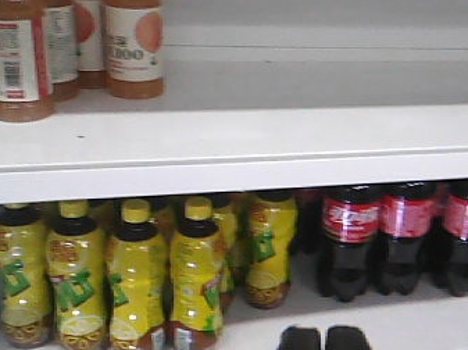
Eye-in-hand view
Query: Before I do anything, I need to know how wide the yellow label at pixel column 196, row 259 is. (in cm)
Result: 5.2 cm
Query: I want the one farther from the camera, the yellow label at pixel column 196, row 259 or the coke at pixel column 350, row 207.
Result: the coke
